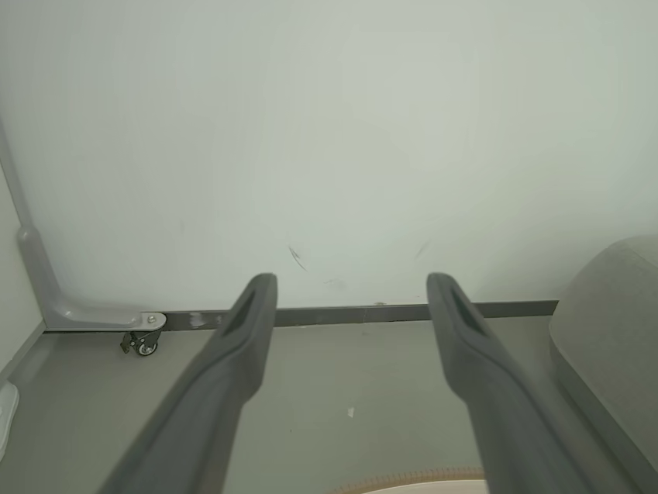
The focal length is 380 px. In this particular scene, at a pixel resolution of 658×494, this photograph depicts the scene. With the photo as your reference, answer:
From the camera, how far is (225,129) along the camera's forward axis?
0.634 metres

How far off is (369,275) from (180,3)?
22.87 inches

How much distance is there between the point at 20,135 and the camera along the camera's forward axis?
2.000 ft

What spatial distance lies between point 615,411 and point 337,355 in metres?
0.486

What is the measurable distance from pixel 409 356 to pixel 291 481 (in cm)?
33.9

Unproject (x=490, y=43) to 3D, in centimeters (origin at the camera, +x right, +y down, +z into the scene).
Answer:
(26.6, -33.4, 58.9)

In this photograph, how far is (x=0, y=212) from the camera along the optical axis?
0.602 metres

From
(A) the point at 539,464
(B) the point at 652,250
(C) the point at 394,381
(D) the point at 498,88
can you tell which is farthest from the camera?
(C) the point at 394,381

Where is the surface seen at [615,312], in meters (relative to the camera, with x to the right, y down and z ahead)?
(0.439, 0.102, 0.547)

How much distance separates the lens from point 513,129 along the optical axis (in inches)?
26.30

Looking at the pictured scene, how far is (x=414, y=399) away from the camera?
2.317 feet

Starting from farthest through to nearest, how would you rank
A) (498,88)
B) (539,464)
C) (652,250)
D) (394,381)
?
(394,381), (498,88), (652,250), (539,464)

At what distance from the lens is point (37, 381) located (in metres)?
0.703

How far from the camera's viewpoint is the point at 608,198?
765mm

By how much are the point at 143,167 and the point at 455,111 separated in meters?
0.542

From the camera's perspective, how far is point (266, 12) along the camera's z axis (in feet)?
1.809

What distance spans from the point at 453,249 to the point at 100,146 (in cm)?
68.2

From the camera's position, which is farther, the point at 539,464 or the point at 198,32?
the point at 198,32

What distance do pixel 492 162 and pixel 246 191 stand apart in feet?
1.520

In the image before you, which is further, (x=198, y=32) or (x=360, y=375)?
(x=360, y=375)

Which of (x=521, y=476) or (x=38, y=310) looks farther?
(x=38, y=310)

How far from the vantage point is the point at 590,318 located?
595 millimetres

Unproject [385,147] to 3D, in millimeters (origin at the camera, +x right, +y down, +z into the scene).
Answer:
(102, -177, 671)
